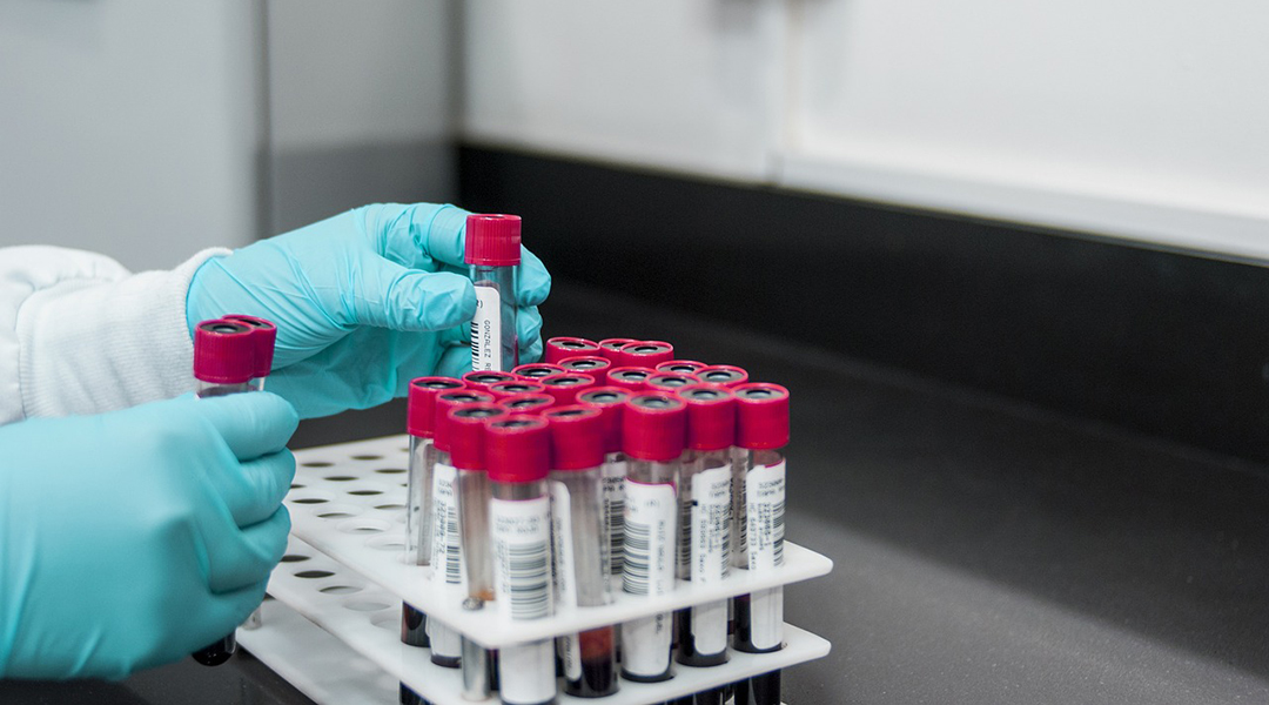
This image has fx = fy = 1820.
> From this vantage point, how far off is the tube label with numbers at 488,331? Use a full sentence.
The range from the camera to the tube label with numbers at 488,331 is 24.1 inches.
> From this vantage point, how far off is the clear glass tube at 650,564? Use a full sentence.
The range from the camera to the clear glass tube at 650,564 is 20.4 inches.
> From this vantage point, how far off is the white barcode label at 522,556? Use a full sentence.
The range from the camera to the white barcode label at 522,556 is 19.6 inches.
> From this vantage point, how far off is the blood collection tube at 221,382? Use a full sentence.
The range from the camera to the blood collection tube at 221,382 is 22.0 inches.
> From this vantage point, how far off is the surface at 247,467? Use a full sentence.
The range from the camera to the surface at 247,467 is 22.0 inches.
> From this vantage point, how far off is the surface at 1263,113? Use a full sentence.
The range from the camera to the surface at 1263,113 is 30.5 inches.
